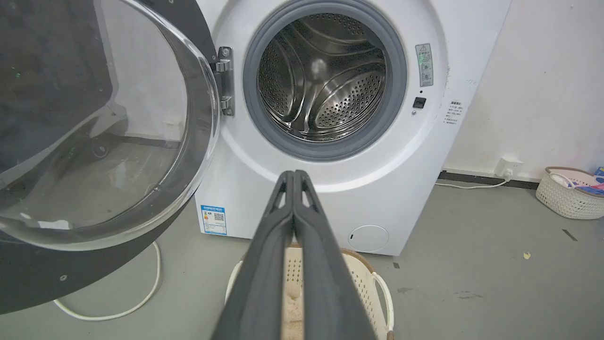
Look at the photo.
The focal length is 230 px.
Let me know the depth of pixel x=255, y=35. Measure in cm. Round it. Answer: 45 centimeters.
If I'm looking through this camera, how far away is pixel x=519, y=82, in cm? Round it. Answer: 92 centimeters.
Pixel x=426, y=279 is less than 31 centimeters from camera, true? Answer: No.
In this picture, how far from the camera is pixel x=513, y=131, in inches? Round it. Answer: 41 inches.
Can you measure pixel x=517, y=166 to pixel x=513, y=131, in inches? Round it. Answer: 7 inches.
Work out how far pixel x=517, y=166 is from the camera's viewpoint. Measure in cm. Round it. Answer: 108 centimeters.
